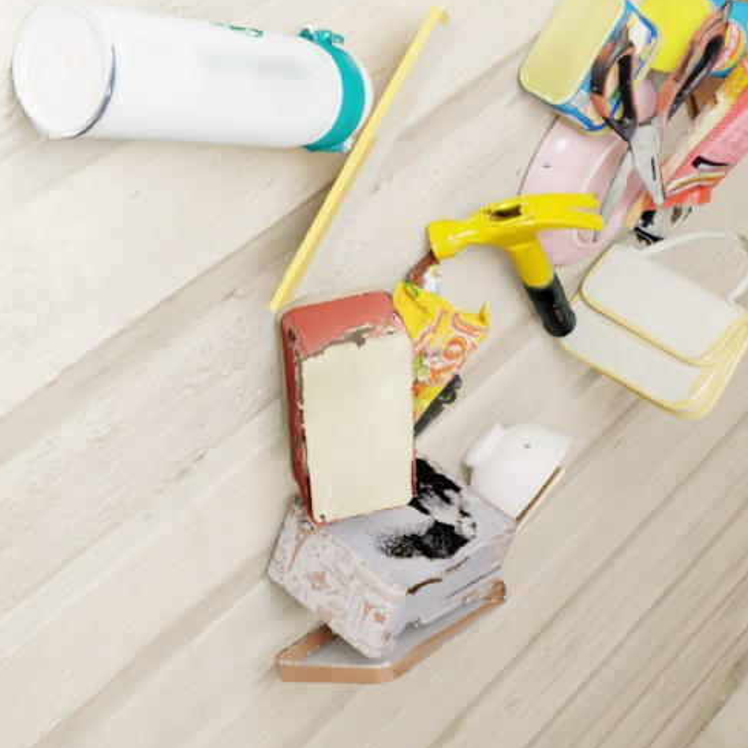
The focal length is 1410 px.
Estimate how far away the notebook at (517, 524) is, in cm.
136.1
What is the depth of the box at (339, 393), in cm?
99.7
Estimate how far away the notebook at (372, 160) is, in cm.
89.6
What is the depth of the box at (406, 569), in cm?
118.5
